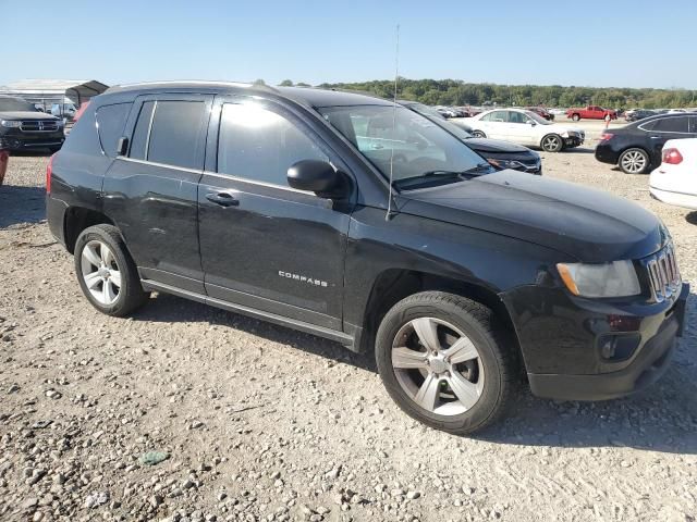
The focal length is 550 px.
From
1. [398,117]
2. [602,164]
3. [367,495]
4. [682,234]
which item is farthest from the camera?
[602,164]

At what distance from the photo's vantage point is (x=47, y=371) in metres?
3.61

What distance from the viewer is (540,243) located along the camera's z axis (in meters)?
2.65

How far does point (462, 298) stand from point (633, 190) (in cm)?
963

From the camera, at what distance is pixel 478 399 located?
2826 millimetres

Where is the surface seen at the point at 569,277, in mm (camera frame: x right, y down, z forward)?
(1044, 80, 2582)

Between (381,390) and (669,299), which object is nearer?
(669,299)

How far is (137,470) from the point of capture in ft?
8.75

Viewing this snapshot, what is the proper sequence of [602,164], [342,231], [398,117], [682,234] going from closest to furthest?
[342,231], [398,117], [682,234], [602,164]

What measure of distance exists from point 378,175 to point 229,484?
178 centimetres

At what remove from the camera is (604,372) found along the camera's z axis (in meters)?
2.63

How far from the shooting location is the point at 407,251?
2.88 m

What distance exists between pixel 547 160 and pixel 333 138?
14.7 metres

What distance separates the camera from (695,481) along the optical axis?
8.48 feet

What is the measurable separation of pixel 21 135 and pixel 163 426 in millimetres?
14475

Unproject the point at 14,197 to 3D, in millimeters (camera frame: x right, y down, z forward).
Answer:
(-5696, -1087, 9305)

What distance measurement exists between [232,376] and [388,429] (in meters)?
1.13

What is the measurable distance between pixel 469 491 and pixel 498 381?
1.77 feet

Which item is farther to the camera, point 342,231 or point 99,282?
point 99,282

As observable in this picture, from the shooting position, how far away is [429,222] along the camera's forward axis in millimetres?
2871

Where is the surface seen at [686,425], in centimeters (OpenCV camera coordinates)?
(187, 91, 302)

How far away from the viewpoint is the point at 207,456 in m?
2.79

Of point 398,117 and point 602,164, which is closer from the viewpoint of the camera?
point 398,117
